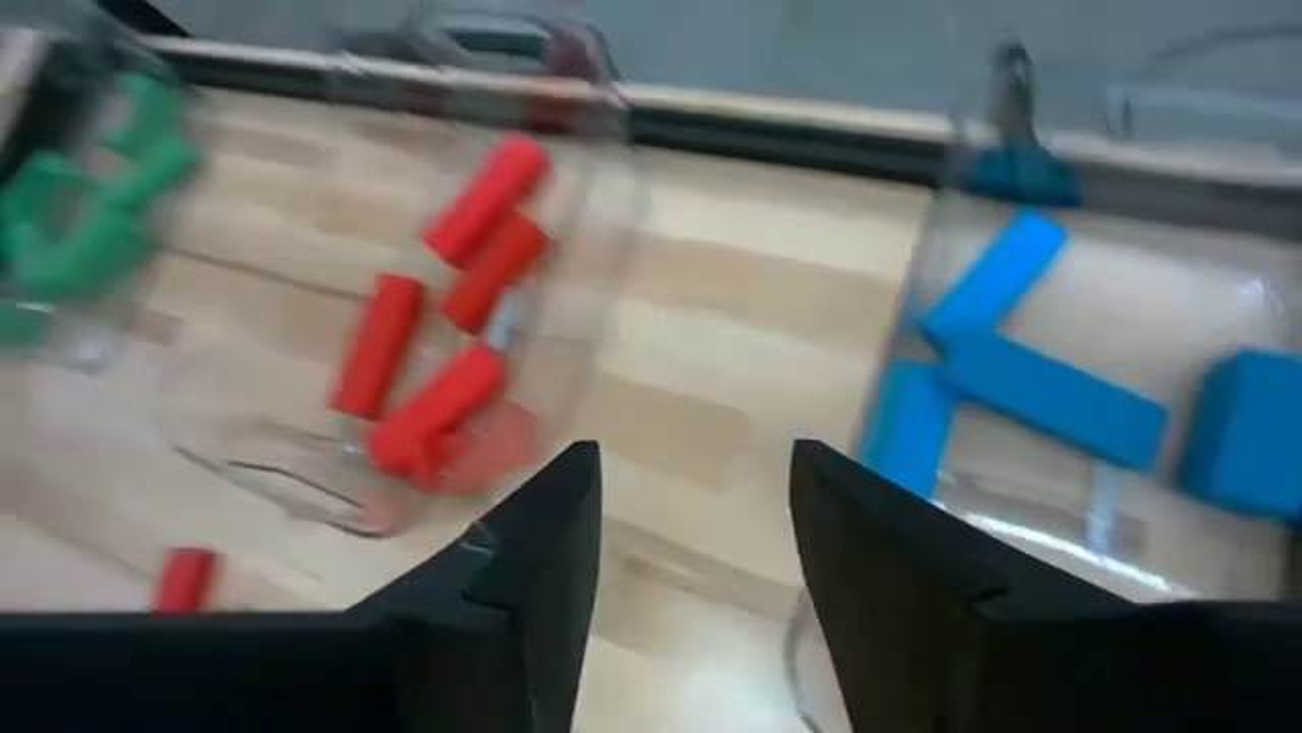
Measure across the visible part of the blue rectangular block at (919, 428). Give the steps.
Physical span ≈ 3.5 cm
Edge pixels: (871, 414), (947, 437)
Span in pixels = sqrt((947 - 871)^2 + (437 - 414)^2) = 79 px
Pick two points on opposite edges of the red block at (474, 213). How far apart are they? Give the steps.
Physical span ≈ 9.0 cm
Edge pixels: (440, 254), (536, 143)
Span in pixels = sqrt((536 - 440)^2 + (254 - 143)^2) = 147 px
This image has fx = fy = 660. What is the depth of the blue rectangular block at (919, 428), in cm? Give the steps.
Depth = focal length * physical span / span in pixels = 660 * 3.5 / 79 = 29.2 cm
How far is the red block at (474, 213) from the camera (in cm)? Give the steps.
Depth = focal length * physical span / span in pixels = 660 * 9.0 / 147 = 40.4 cm
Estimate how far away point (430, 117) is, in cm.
45.7
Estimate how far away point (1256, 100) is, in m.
0.252
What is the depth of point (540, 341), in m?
0.389
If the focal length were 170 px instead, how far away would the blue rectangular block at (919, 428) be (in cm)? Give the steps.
Depth = focal length * physical span / span in pixels = 170 * 3.5 / 79 = 7.5 cm
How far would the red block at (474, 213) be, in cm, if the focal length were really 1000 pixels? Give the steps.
Depth = focal length * physical span / span in pixels = 1000 * 9.0 / 147 = 61.2 cm
